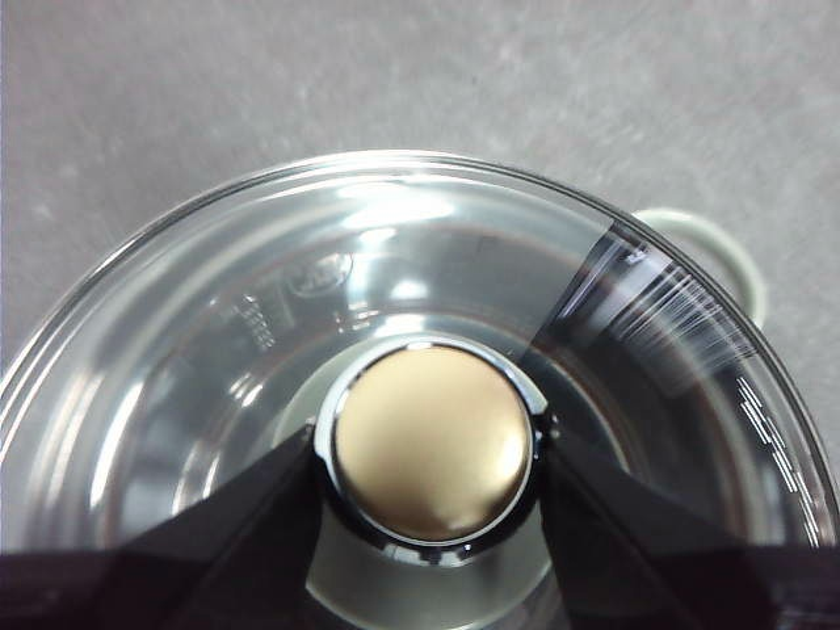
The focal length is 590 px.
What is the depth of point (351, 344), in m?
0.217
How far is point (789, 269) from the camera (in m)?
0.391
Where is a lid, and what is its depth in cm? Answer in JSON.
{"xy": [276, 294], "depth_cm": 20.5}
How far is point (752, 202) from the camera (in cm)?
41.0
